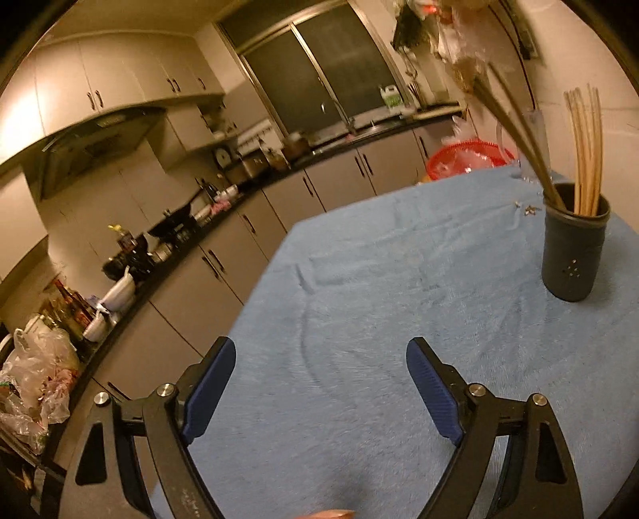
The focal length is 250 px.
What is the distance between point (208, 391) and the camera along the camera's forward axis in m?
0.08

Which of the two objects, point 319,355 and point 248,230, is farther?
point 248,230

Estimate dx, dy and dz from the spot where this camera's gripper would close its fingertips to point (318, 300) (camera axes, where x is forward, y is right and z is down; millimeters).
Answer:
(221, -1, 3)

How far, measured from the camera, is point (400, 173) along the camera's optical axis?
1.35 meters

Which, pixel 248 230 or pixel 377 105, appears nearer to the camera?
pixel 248 230

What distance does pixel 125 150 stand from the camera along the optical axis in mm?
1068

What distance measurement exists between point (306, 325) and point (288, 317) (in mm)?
42

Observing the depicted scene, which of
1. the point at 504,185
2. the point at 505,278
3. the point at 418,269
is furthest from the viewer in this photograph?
the point at 504,185

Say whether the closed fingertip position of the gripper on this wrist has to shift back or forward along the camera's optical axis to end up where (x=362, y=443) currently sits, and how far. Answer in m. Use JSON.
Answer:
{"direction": "forward", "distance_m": 0.033}

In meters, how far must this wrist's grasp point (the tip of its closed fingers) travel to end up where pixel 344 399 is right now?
0.12

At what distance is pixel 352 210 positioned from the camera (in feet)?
1.87

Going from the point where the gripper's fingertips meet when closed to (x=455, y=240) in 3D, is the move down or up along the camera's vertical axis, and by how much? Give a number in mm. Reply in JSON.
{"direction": "up", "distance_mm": 82}

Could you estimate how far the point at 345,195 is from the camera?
153.6 cm

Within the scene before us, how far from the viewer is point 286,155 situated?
177.4 cm

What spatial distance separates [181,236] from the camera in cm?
113.9

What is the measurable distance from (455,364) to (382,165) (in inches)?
55.22

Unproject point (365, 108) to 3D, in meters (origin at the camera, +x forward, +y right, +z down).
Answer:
(1.643, 0.379, -1.352)

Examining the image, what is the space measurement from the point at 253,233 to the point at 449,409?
1.49 meters

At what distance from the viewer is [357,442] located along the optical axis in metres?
0.17

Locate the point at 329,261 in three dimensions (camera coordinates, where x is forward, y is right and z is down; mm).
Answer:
(424, 19, -21)

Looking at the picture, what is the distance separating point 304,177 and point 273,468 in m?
1.56

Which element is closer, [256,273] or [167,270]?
[167,270]

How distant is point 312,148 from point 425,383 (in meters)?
2.08

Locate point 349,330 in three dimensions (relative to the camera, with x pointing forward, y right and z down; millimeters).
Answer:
(279, 36, 66)

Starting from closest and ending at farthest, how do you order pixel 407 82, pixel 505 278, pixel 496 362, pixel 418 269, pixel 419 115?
pixel 496 362, pixel 505 278, pixel 418 269, pixel 419 115, pixel 407 82

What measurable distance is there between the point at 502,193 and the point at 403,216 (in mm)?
211

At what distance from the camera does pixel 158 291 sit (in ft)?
2.69
